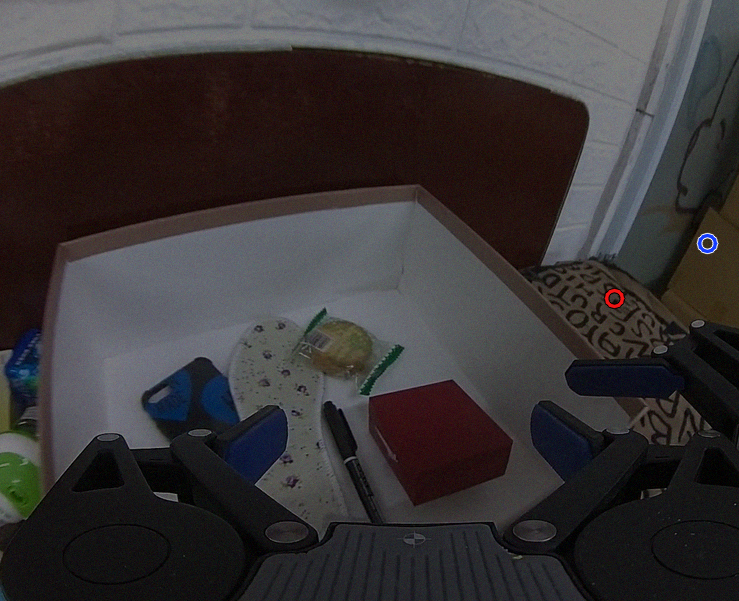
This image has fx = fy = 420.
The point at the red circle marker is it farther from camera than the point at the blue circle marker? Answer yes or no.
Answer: no
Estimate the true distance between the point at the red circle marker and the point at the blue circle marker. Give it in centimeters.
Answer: 70.2 centimetres
